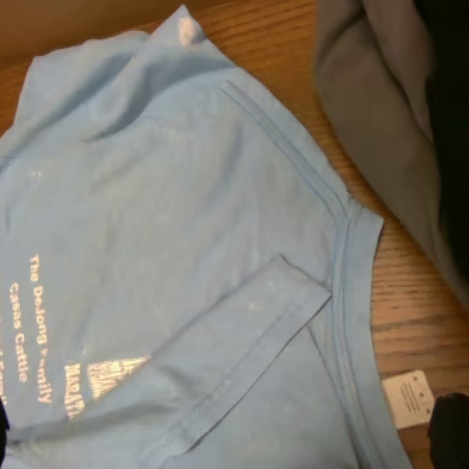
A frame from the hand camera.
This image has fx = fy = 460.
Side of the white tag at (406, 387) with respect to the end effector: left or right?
right
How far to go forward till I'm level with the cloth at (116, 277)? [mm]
roughly 214 millimeters
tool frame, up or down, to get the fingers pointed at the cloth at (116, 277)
down
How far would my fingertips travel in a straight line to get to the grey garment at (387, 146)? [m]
roughly 0.189 meters
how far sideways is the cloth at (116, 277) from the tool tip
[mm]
left by 73 millimeters
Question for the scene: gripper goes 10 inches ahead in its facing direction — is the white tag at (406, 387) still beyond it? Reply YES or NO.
NO
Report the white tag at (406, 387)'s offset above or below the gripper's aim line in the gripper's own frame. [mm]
down by 101 millimeters
